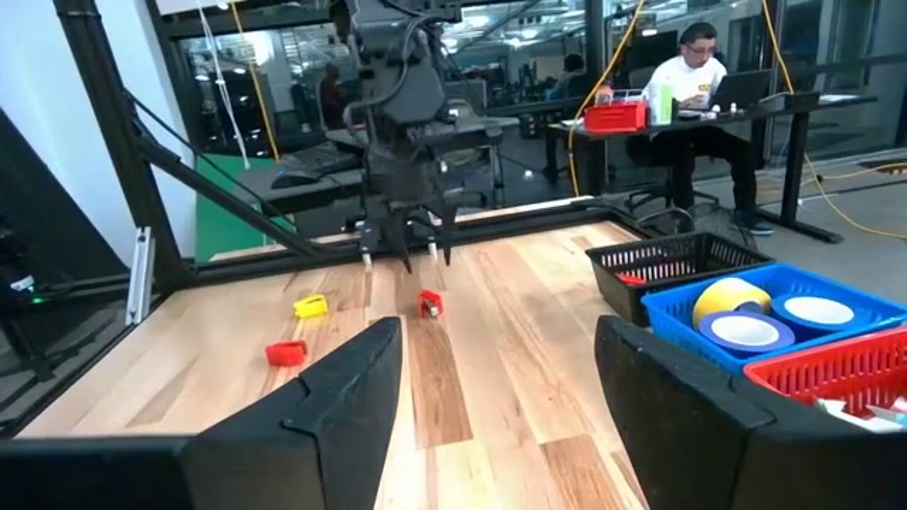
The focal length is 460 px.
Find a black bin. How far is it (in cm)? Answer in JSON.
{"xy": [672, 261], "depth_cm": 53.6}
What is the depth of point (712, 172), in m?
3.600
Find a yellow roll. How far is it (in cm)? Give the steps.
Position in the image: (731, 295)
Opposite edges: (695, 305), (763, 291)
Size in the image = √((763 − 695)² + (305 − 291)²) = 69 px
Actual size ≈ 5.5 cm
Depth = focal length × actual size / size in the image = 460 × 5.5 / 69 = 36.7 cm
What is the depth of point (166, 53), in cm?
290.9
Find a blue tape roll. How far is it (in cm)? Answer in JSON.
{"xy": [744, 332], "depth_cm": 33.9}
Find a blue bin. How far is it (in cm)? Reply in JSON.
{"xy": [780, 278], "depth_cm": 41.6}
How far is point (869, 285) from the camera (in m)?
2.117
